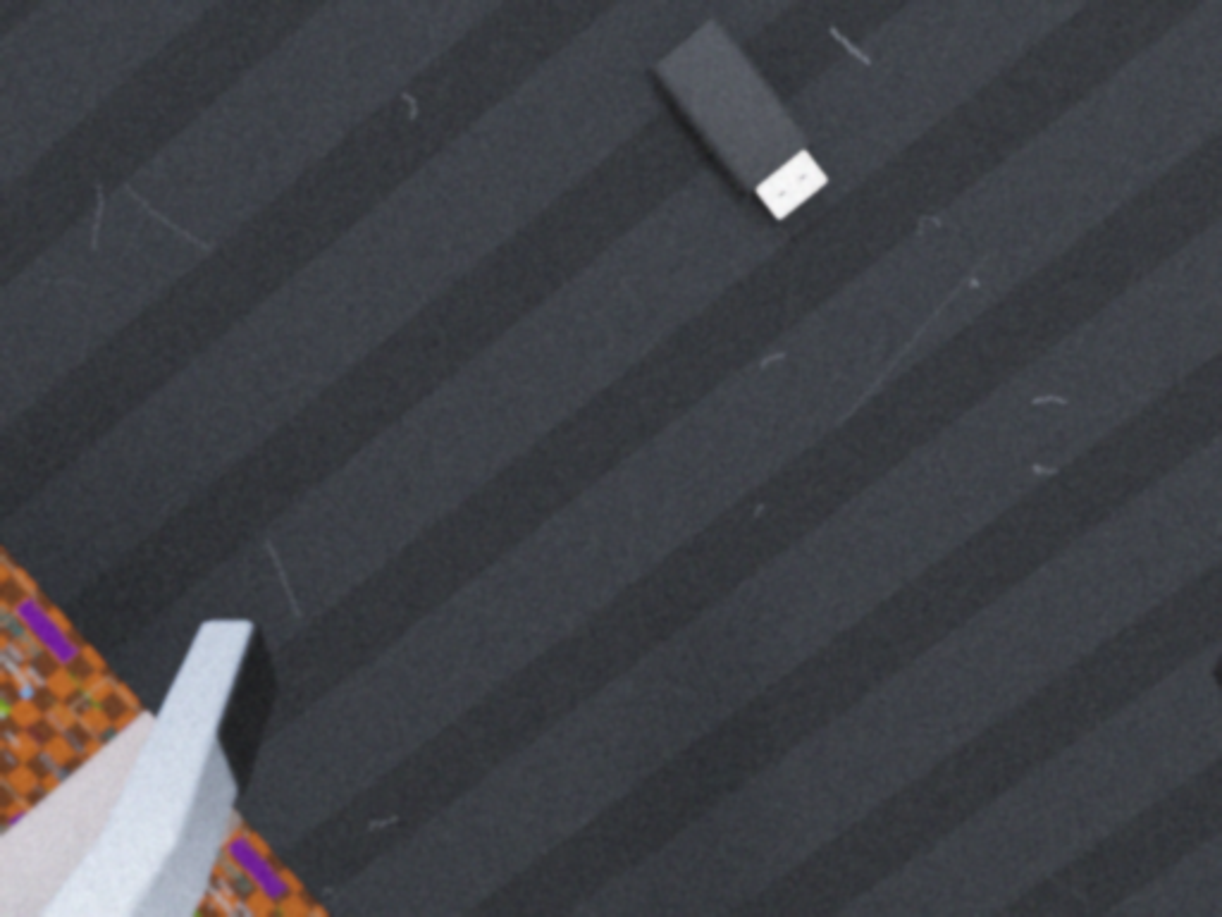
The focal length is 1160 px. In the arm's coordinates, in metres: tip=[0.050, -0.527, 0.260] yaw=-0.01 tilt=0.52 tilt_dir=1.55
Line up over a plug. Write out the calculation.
Plug: at (738, 118)
Where the gripper would land: (683, 445)
Error right in the image: about 0.013 m
Error up in the image: about 0.079 m
Image right, in the arm's axes = (cos(yaw), sin(yaw)) = (cos(-0.01), sin(-0.01)) = (1.000, -0.010)
Image up, in the arm's axes = (-sin(yaw), cos(yaw)) = (0.010, 1.000)
Move = error right * image right + error up * image up = 0.013 * (1.000, -0.010) + 0.079 * (0.010, 1.000) = (0.014, 0.079) m
Goal = tip + move = (0.050, -0.527) + (0.014, 0.079) = (0.064, -0.448) m
Distance to move = sqrt(0.014^2 + 0.079^2) = 0.080 m
Lined up before the move (within 0.02 m)? 0.080 >= 0.02, so no
